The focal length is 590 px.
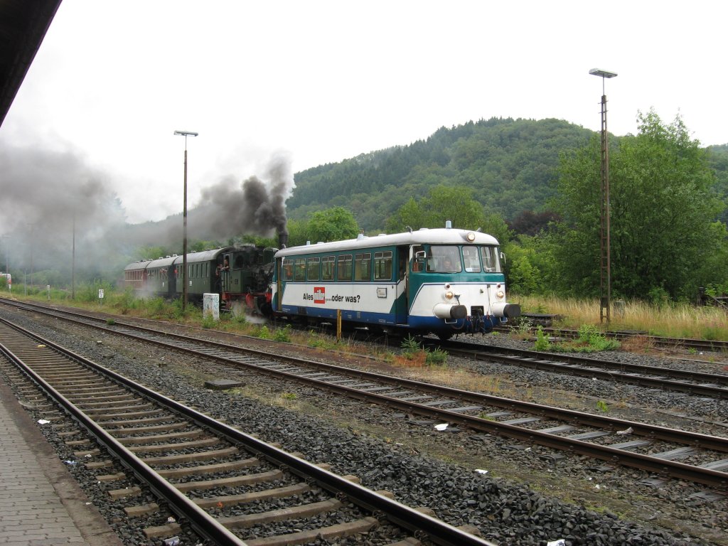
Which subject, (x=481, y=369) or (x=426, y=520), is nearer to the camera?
(x=426, y=520)

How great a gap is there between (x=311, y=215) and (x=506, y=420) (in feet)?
237

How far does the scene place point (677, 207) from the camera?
2473cm

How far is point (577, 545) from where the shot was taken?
4.04m

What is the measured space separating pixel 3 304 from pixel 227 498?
4846 centimetres

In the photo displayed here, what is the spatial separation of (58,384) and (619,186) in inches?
903

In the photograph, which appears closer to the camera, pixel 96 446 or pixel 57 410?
pixel 96 446

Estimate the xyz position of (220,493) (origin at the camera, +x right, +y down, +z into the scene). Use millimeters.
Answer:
(-1223, 1869, 5047)

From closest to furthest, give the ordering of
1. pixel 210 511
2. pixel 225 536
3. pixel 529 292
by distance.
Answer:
1. pixel 225 536
2. pixel 210 511
3. pixel 529 292

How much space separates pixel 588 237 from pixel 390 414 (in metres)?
20.3

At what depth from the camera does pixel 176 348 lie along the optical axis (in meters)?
15.9

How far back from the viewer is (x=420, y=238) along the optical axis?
14664mm

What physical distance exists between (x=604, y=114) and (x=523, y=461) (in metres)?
17.1

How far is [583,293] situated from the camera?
27078mm

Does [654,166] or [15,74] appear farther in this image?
[654,166]

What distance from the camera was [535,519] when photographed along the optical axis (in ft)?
14.4

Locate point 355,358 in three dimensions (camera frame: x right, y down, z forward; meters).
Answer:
(-0.21, 2.00, 13.89)

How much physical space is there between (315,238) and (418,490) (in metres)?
62.6

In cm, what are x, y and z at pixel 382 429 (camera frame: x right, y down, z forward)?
(24, 199, 754)

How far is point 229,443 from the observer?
6.48 m

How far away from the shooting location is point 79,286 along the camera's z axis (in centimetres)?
5688

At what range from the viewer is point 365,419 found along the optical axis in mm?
8102

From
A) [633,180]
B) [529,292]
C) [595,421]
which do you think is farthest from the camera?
[529,292]
